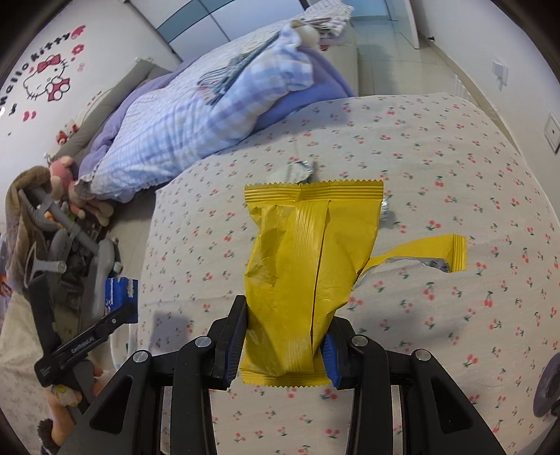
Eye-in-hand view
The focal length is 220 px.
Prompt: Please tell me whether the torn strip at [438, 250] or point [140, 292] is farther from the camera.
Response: Point [140, 292]

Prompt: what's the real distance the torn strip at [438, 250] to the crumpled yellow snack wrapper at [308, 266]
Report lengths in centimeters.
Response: 6.3 centimetres

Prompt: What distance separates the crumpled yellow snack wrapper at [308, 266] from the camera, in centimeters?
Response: 9.0 centimetres

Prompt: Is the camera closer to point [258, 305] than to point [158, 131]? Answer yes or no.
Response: Yes

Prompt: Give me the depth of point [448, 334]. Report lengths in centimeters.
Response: 15.3 centimetres

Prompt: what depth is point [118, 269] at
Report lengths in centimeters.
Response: 101.2 centimetres

